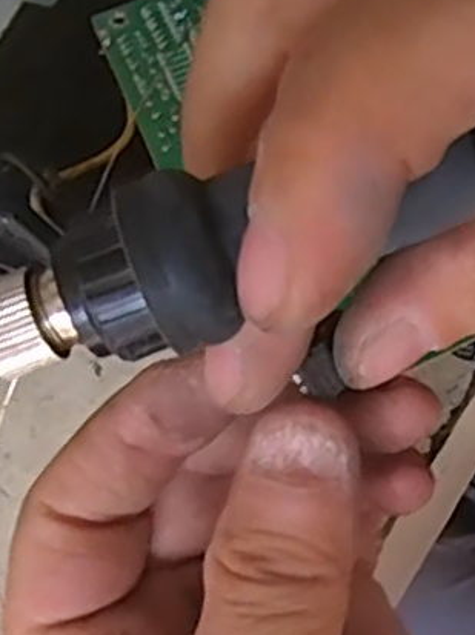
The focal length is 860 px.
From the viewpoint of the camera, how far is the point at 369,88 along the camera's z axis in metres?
0.090

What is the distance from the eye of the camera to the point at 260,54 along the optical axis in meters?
0.131

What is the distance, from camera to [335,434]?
13.5 centimetres

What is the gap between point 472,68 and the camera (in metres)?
0.091

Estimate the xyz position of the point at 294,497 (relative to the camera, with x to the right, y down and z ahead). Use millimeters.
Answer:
(9, 27, 132)

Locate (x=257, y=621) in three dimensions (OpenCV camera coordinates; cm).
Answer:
(0.4, 4.4, 12.7)

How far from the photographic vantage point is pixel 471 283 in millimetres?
126

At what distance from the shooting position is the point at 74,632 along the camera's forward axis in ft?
0.485

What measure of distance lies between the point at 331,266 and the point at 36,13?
0.918ft

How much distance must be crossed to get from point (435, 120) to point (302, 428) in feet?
0.191

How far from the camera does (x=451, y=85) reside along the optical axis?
0.091m

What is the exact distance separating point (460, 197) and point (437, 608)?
0.411m

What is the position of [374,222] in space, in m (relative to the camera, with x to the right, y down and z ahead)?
(0.015, -0.010, 0.091)

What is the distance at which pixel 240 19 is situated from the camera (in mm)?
130

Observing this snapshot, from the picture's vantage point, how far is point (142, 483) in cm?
15.3
